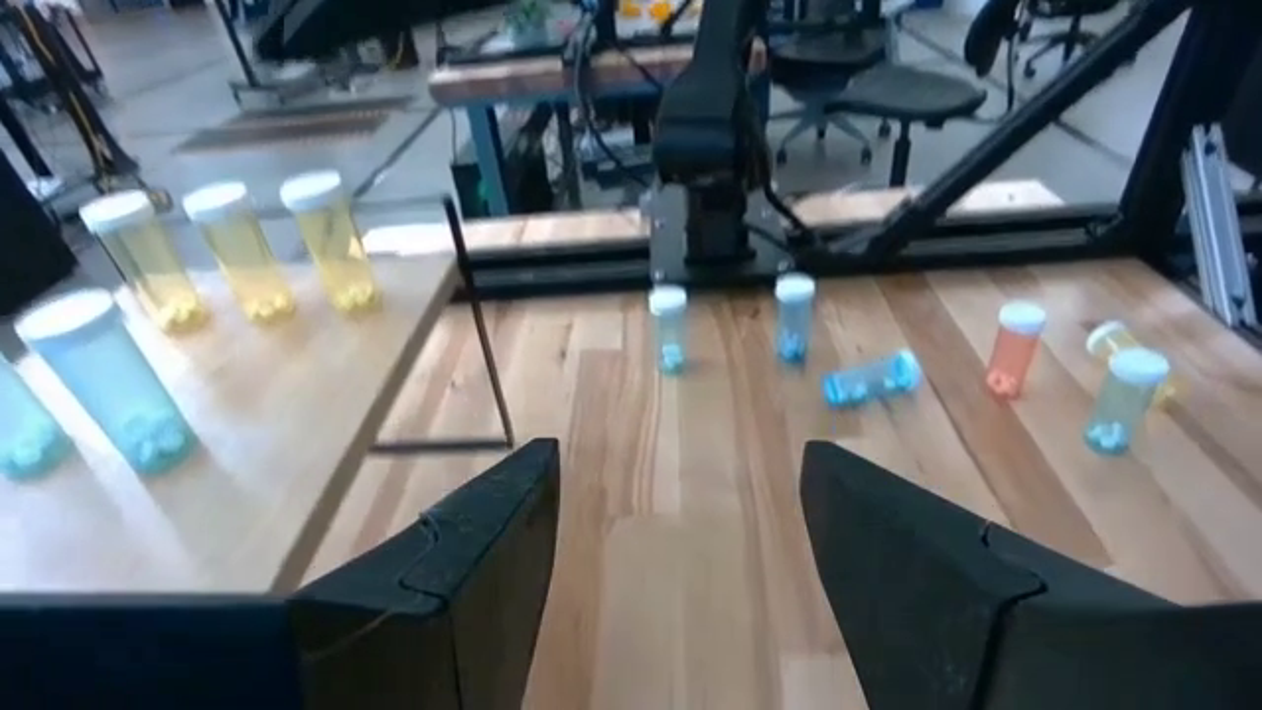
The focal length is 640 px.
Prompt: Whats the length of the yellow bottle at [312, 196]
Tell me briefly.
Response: Approximately 2.6 inches.

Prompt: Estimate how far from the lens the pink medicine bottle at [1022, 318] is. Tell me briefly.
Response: Looks like 15.4 inches.

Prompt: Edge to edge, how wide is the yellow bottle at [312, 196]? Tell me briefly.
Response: 0.9 inches wide.

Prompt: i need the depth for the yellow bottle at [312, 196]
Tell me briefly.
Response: Estimated at 10.9 inches.

